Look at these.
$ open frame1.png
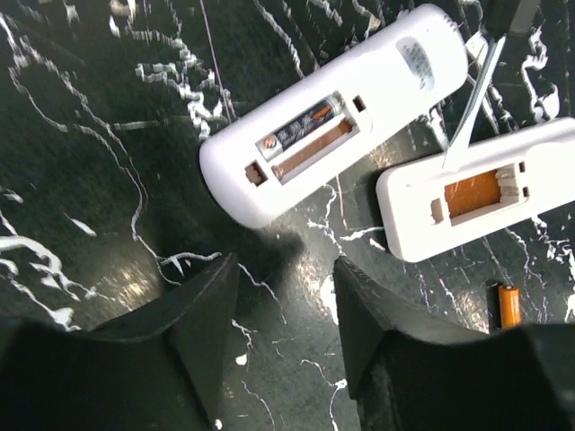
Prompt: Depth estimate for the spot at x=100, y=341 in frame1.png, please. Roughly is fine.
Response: ~4 cm.

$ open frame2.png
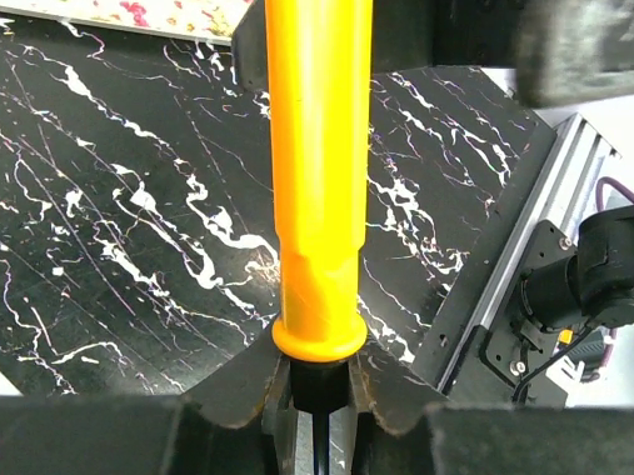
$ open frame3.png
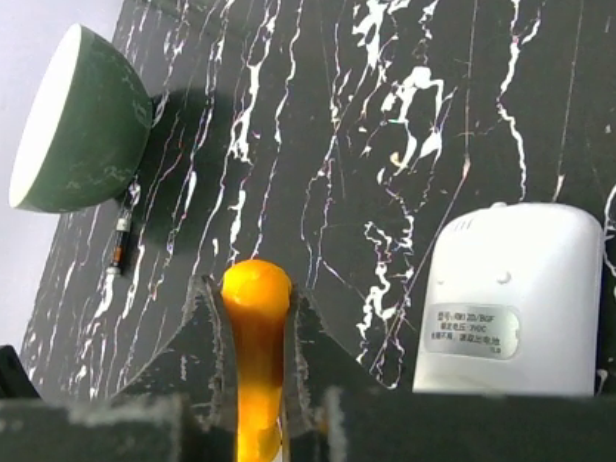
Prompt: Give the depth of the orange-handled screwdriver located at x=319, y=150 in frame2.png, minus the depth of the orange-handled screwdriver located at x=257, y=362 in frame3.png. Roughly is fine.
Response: -4 cm.

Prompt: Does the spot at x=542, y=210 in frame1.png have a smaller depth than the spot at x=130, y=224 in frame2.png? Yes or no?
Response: Yes.

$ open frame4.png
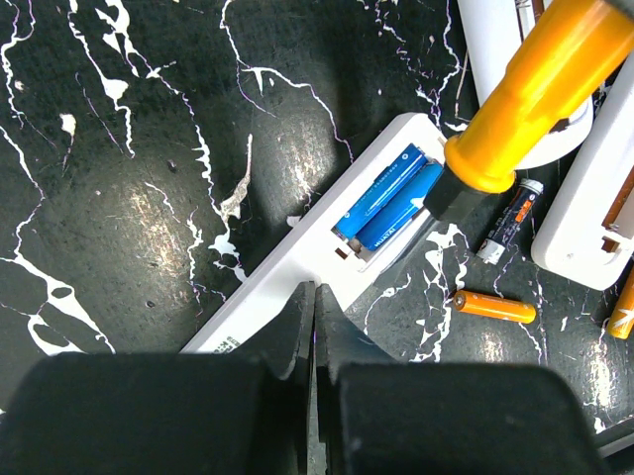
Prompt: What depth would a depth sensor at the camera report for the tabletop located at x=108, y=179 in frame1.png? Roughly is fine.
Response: ~15 cm.

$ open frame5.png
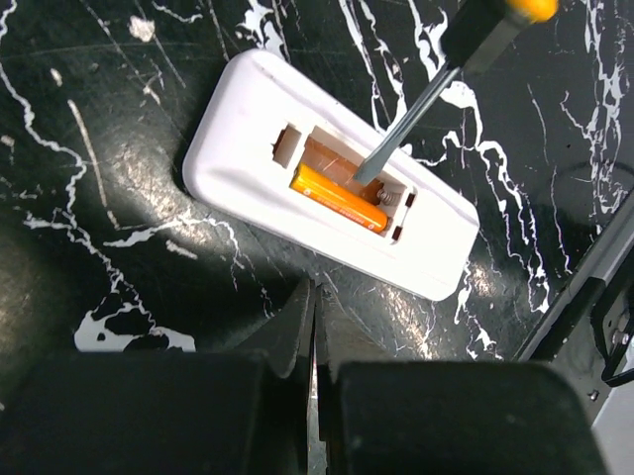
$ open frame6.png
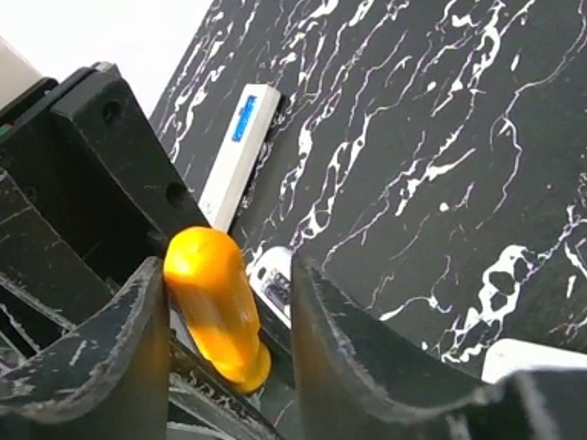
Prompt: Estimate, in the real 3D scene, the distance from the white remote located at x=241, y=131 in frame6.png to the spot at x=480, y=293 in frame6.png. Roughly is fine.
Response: ~28 cm.

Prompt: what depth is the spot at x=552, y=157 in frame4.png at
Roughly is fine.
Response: ~16 cm.

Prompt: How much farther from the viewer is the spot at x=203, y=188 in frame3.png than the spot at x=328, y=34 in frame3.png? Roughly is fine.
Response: ~7 cm.

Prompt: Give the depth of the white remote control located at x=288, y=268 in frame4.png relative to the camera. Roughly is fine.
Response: ~15 cm.

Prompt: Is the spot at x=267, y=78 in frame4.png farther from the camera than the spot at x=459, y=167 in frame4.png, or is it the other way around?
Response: The spot at x=267, y=78 in frame4.png.

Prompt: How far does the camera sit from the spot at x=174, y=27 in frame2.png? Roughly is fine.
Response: ~44 cm.

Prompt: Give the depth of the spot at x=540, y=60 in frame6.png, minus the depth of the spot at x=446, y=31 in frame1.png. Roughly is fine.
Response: 19 cm.

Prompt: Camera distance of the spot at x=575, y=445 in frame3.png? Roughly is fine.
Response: ~4 cm.

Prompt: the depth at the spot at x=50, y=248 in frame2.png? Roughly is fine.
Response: ~34 cm.

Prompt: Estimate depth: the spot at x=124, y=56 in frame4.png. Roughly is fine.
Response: ~14 cm.

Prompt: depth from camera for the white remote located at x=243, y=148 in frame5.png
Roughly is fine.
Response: ~11 cm.

